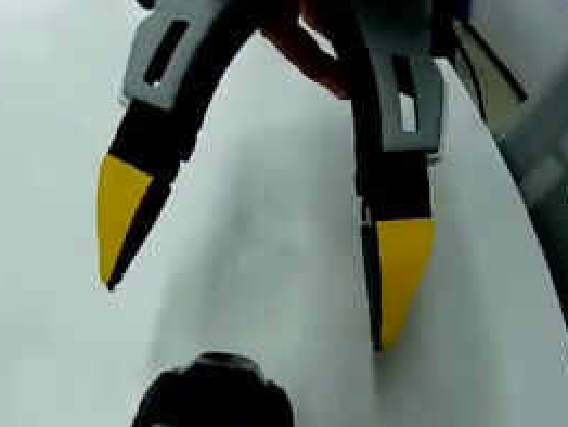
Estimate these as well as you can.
I'm trying to tell which is farther from the camera, the spot at (x=386, y=315) or the spot at (x=259, y=180).
(A) the spot at (x=386, y=315)
(B) the spot at (x=259, y=180)
B
I'm trying to tell which is farther from the camera, the spot at (x=445, y=172) or the spot at (x=79, y=267).
(A) the spot at (x=79, y=267)
(B) the spot at (x=445, y=172)
B
I'm trying to tell which is farther from the camera, the spot at (x=426, y=81) or the spot at (x=501, y=85).
(A) the spot at (x=501, y=85)
(B) the spot at (x=426, y=81)
A
I'd like to know the distance between the spot at (x=259, y=180) and the spot at (x=386, y=315).
(A) 8.9 cm
(B) 22.5 cm
(C) 14.2 cm
C
Distance of the spot at (x=495, y=354) from the lens?
(A) 21.6 cm
(B) 115.5 cm
(C) 66.1 cm
(D) 37.8 cm
A
